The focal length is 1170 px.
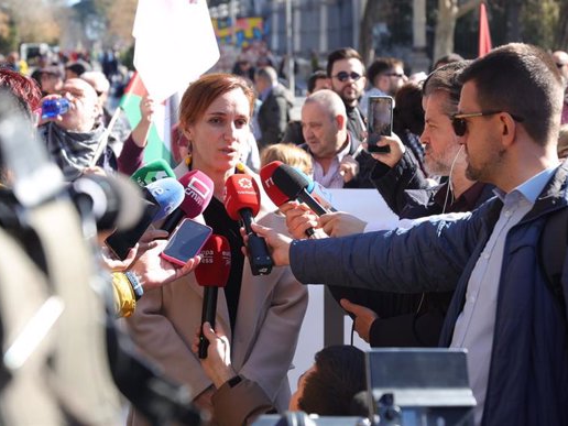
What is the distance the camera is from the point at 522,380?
10.4ft

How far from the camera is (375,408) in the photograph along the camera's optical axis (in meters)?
2.27

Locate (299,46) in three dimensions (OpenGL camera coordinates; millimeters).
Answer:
(1085, 11314, -79345)

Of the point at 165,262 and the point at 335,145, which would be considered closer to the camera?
the point at 165,262

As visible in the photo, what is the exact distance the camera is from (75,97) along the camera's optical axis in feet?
27.8

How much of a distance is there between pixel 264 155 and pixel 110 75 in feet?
142

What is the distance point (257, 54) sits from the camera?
44520mm

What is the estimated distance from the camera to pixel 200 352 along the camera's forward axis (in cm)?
430

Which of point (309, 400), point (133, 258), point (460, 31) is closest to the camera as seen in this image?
point (309, 400)

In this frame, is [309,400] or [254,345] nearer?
[309,400]

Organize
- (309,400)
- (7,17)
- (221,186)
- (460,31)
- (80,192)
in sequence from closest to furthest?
(80,192) → (309,400) → (221,186) → (460,31) → (7,17)

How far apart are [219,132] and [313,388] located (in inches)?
79.7

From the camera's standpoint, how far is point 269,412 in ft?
14.3

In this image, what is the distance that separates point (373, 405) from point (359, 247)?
5.23ft

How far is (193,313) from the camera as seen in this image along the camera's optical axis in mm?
4514

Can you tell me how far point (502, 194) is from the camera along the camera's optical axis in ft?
11.6

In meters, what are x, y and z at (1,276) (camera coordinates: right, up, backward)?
(-0.42, -0.09, -1.72)

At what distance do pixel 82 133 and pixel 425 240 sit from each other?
4.84m

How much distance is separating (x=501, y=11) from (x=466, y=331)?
44.0 m

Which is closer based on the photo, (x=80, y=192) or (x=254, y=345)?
(x=80, y=192)

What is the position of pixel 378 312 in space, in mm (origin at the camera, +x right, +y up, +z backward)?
(359, -378, -4456)

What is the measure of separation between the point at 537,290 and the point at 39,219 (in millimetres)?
1803

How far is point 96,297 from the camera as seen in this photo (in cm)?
188
